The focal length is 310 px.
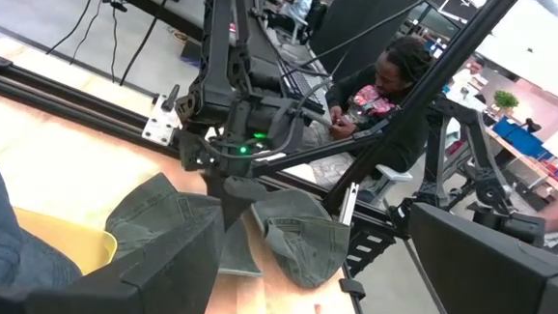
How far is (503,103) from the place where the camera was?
12.179 feet

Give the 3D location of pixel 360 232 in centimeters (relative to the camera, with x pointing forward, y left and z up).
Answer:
(81.1, -21.4, -19.7)

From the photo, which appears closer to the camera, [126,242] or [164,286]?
[164,286]

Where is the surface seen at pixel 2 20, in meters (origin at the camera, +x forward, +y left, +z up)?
(2.235, 1.951, 0.961)

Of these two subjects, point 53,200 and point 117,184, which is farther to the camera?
point 117,184

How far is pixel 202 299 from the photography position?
0.284 feet

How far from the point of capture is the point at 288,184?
76.0cm

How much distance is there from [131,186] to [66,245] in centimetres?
17.7

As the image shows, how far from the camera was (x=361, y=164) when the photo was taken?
69.0cm

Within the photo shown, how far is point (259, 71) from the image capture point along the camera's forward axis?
453mm

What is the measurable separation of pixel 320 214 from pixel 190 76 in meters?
2.77

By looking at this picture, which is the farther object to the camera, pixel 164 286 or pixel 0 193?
pixel 0 193

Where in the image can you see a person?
(382, 84)

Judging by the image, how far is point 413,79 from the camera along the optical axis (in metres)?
1.33

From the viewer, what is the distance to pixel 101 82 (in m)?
0.68

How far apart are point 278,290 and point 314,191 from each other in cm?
32.2

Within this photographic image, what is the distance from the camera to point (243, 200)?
0.43m

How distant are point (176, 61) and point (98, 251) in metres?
3.12
